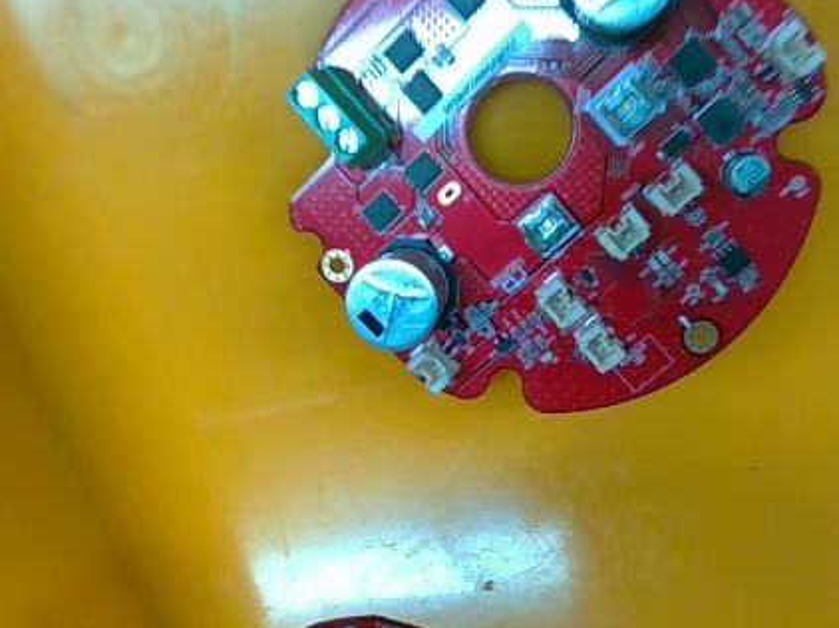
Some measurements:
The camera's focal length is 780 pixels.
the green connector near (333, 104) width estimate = 1.8 cm
